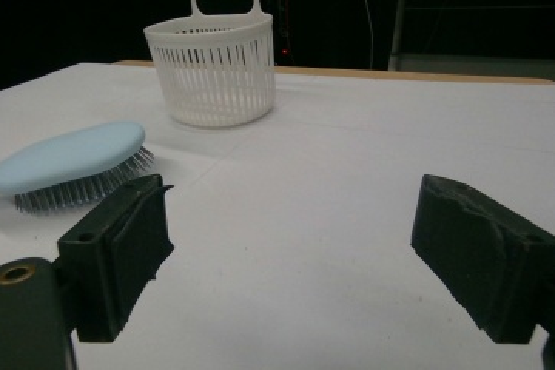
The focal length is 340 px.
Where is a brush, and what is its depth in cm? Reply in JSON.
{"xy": [65, 171], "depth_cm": 22.9}
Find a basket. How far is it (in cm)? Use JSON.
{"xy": [210, 50], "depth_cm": 29.5}
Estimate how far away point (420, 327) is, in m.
0.150
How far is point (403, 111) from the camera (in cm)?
33.8
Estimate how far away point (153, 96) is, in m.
0.460
